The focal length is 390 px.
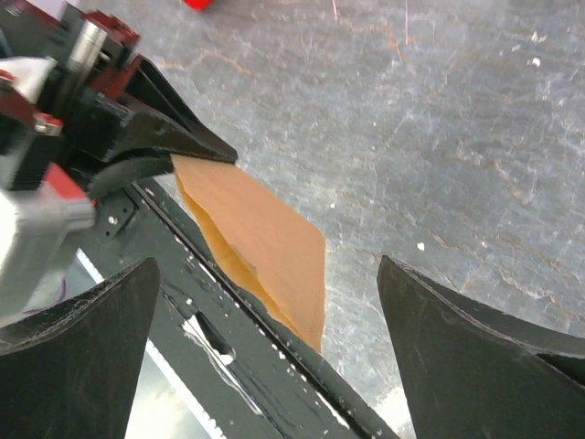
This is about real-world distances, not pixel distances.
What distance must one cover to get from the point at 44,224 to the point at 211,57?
18.30 inches

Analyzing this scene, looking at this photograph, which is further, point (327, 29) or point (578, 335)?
point (327, 29)

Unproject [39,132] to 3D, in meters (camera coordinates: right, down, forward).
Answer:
(-0.062, -0.022, 0.093)

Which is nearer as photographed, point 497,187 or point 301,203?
point 497,187

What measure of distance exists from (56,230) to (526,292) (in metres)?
0.378

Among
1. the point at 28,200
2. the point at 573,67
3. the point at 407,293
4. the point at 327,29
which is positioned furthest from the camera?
the point at 327,29

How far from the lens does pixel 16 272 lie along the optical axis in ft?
0.311

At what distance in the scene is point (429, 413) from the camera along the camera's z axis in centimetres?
10.5

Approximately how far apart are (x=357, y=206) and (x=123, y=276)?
0.324 m

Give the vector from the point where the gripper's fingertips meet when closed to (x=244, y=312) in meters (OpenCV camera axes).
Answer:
(-0.045, 0.087, 0.293)

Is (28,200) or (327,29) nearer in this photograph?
(28,200)

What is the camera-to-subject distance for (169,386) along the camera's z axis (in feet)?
1.500

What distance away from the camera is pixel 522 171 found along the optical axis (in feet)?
1.219

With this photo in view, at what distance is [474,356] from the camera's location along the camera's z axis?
0.081 metres

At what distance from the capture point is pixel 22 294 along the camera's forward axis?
0.336ft

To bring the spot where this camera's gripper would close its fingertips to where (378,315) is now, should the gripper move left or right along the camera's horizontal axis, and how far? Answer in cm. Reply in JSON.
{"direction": "right", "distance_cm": 9.5}

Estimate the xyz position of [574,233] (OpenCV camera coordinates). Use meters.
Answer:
(0.245, 0.012, 0.352)

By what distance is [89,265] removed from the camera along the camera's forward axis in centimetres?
52.1

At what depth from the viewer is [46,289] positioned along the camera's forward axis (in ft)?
0.364

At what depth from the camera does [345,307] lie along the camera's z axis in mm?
406

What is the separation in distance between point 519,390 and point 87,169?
0.155 m

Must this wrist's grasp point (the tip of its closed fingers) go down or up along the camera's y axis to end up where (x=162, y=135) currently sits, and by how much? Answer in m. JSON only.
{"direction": "up", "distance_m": 0.057}

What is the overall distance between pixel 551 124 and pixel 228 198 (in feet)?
1.061

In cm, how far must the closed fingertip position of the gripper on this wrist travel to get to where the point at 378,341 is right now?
28.0

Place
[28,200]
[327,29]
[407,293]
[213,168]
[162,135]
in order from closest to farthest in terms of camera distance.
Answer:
[28,200] < [407,293] < [162,135] < [213,168] < [327,29]

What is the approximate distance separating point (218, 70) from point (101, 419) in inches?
18.50

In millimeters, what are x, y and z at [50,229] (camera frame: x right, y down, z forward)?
(-61, 2, 96)
